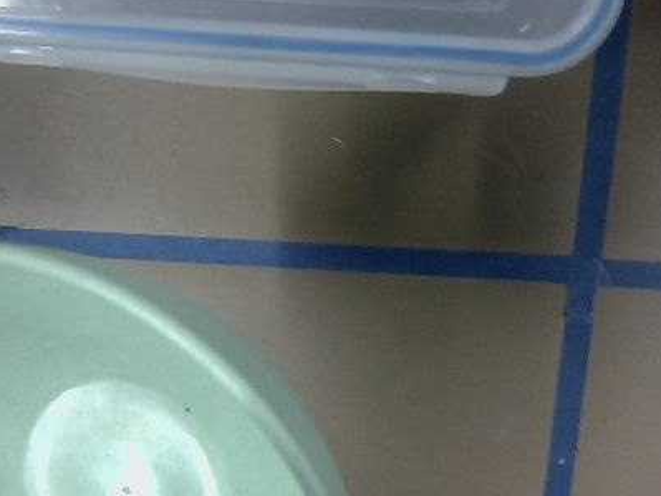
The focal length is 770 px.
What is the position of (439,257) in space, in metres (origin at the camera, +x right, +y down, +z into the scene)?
(0.039, 0.004, 0.278)

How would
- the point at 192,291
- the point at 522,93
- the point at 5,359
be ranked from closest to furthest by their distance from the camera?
the point at 5,359 < the point at 522,93 < the point at 192,291

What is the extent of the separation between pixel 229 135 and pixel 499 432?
0.149 metres

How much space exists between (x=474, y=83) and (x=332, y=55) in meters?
0.037

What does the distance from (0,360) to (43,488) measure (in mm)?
42

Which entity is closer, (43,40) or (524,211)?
(43,40)

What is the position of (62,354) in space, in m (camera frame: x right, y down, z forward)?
(-0.068, 0.027, 0.190)

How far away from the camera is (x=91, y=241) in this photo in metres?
0.288

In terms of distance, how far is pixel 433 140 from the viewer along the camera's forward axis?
270 mm

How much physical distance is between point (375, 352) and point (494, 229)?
62 millimetres

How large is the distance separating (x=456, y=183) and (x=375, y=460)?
0.361 ft

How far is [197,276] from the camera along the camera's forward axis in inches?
11.29

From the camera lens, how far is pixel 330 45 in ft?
0.628

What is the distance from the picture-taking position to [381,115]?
0.885 ft

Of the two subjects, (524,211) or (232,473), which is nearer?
(232,473)

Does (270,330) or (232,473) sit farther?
(270,330)

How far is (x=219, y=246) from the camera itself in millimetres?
284

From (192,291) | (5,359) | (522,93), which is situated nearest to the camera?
(5,359)

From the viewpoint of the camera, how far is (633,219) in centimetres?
27.1

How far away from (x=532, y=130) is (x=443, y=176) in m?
0.033

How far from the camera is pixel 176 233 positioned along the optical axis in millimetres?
284

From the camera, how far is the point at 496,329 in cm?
28.2

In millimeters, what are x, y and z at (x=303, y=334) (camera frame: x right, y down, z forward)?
(-10, 32, 288)
